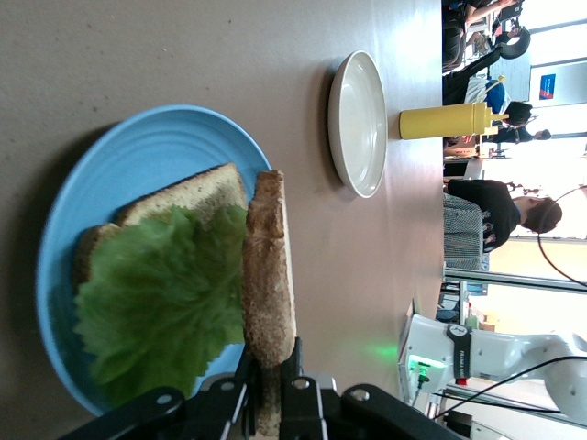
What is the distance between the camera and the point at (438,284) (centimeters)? ~144.7 cm.
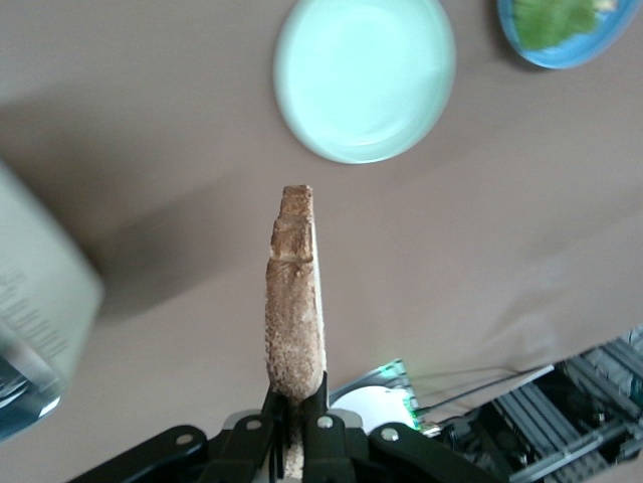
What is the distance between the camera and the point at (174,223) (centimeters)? ~47.6 cm.
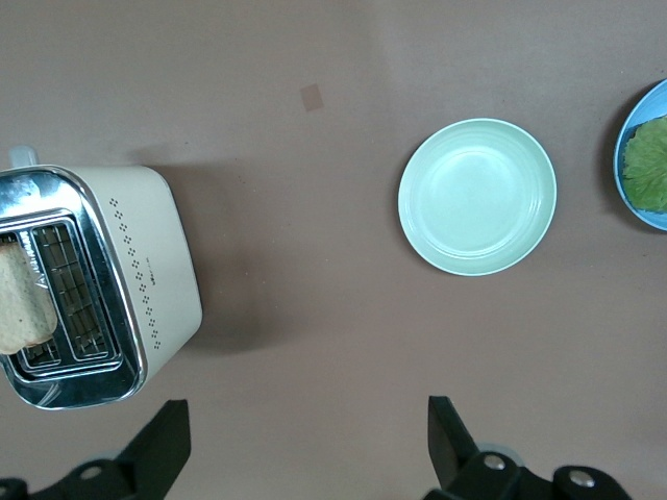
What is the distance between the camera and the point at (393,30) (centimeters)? ~49.4 cm.
